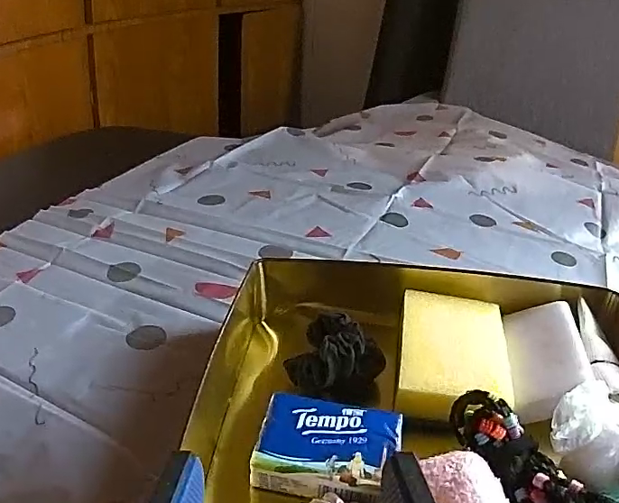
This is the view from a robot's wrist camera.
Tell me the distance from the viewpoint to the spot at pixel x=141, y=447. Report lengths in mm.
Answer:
291 mm
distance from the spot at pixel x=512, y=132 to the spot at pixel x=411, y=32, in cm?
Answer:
42.8 cm
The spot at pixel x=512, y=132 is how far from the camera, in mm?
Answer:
874 mm
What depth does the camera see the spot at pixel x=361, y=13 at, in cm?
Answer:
143.0 cm
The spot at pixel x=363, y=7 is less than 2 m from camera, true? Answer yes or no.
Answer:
yes
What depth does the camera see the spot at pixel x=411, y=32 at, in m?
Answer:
1.167 m
